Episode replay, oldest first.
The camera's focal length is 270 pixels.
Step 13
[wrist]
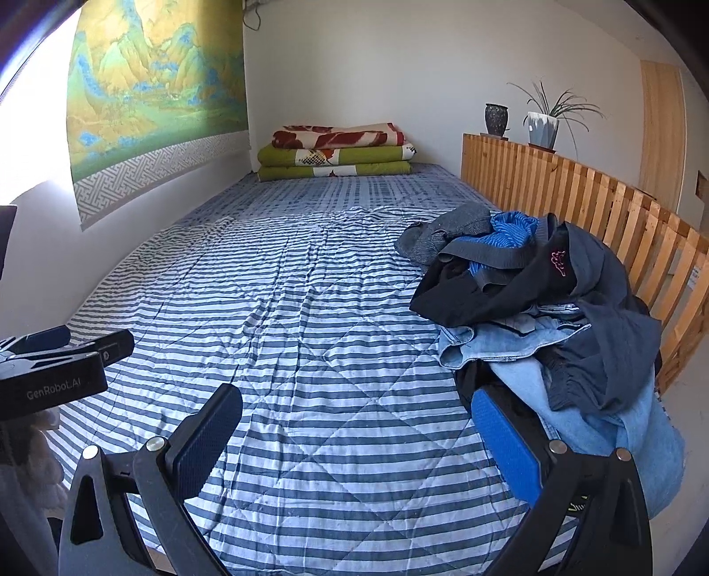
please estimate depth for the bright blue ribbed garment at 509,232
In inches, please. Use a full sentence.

The bright blue ribbed garment at 509,232 lies at roughly 13.2 inches from the camera.

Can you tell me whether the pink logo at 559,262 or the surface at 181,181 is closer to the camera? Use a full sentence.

Of the two, the pink logo at 559,262 and the surface at 181,181, the one nearest the camera is the pink logo at 559,262.

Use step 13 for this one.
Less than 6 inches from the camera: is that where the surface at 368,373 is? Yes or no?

no

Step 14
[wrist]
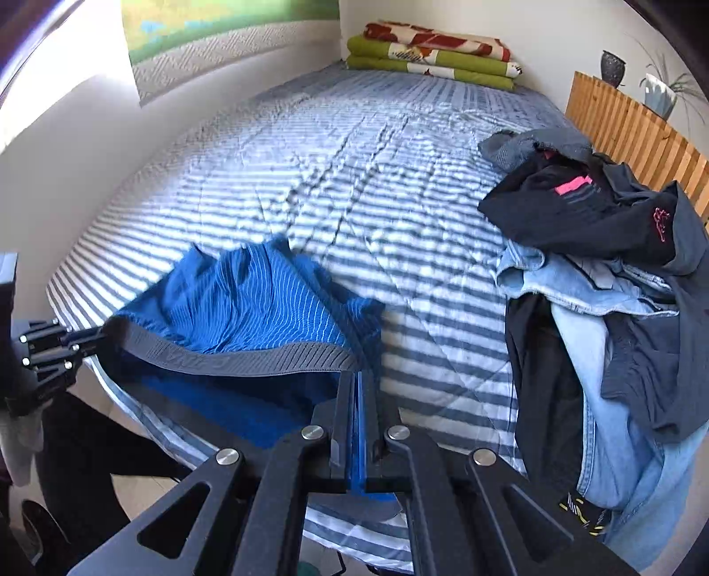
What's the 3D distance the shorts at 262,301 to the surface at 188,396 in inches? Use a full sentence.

A straight line from the shorts at 262,301 to the surface at 188,396 would be 4.6 inches long.

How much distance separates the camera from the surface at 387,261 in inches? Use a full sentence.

The picture puts the surface at 387,261 at a depth of 11.6 inches.

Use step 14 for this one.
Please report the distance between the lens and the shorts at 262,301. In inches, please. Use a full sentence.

Seen from the camera, the shorts at 262,301 lie at a depth of 9.8 inches.

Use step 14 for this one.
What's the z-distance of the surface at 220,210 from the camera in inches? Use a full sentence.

From where the picture was taken, the surface at 220,210 is about 15.0 inches away.

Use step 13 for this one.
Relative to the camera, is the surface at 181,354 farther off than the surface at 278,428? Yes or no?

yes

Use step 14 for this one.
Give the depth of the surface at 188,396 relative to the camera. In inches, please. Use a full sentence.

From the lens, the surface at 188,396 is about 8.3 inches away.

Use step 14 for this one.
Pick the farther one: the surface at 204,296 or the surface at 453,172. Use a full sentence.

Between the surface at 204,296 and the surface at 453,172, the greater distance from the camera belongs to the surface at 453,172.

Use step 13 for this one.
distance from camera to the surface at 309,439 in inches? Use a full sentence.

The distance between the lens and the surface at 309,439 is 10.8 inches.

